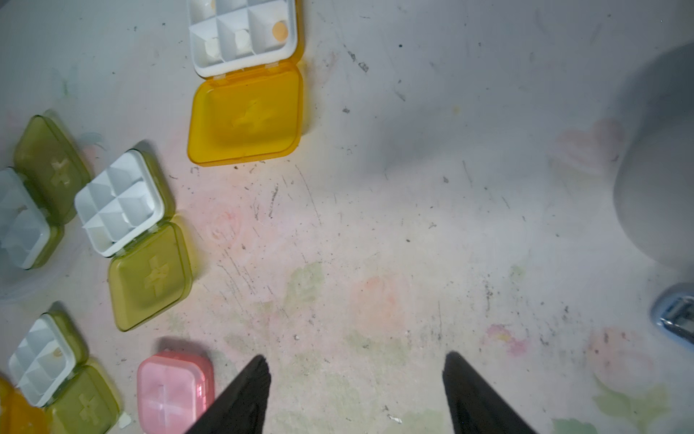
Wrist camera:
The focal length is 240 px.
**The yellow-green lid at (150,275) closer than 500 millimetres to the fingertips?**
Yep

**how much to move the arm left or right and up or down so it lines up with the orange pill
(in millimetres)**
54 to the left / 127 up

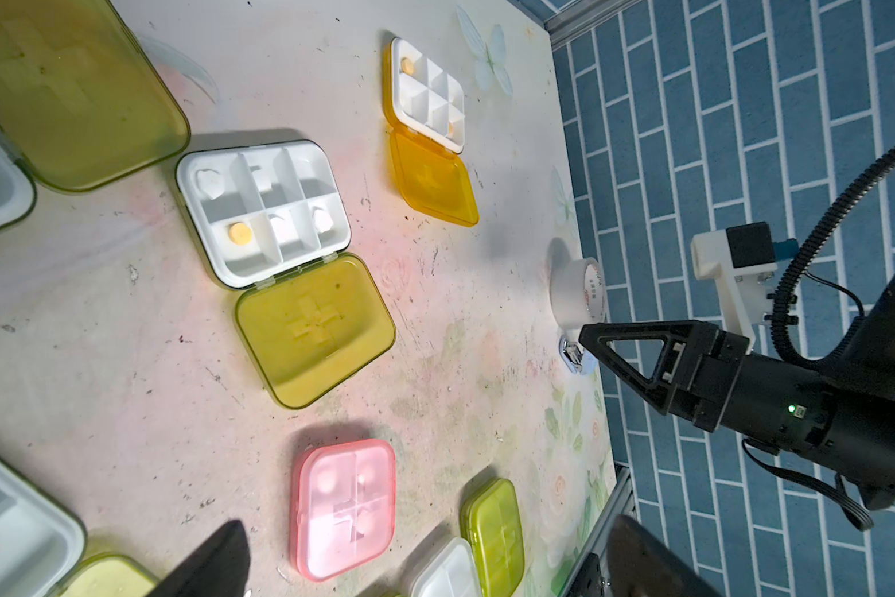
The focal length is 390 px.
**The yellow-green lid at (6,3) closer than 100 millimetres to the fingertips?**
Nope

